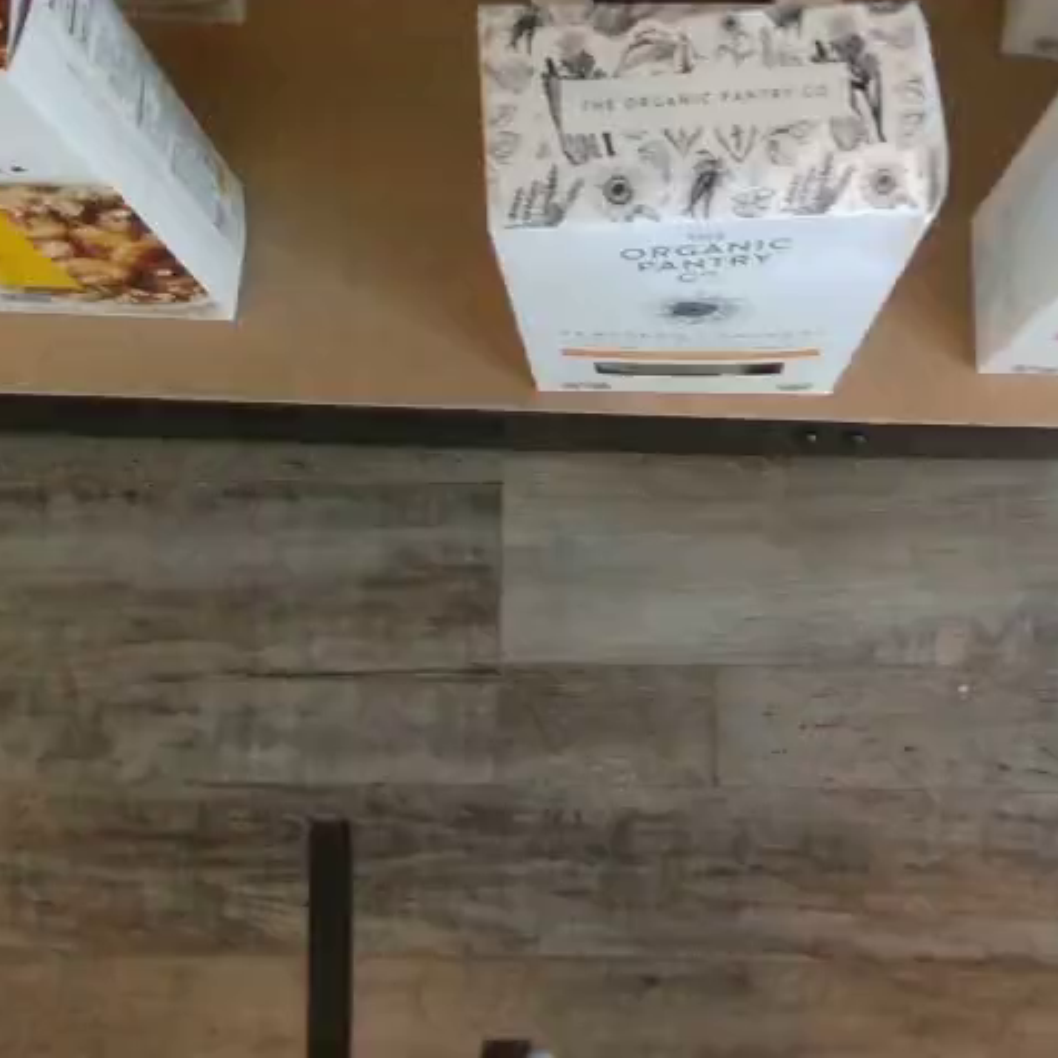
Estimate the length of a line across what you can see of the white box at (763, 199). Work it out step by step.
True size ≈ 12.1 cm
Edges: (491, 201), (942, 198)
Size in pixels = √((942 − 491)² + (201 − 198)²) = 451 px
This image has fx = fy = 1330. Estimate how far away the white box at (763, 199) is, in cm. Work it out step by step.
Depth = focal length × true size / size in pixels = 1330 × 12.1 / 451 = 35.7 cm
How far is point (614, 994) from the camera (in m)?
0.57
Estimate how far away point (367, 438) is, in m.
0.61
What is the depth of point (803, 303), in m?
0.43
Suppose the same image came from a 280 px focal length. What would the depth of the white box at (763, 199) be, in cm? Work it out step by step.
Depth = focal length × true size / size in pixels = 280 × 12.1 / 451 = 7.5 cm
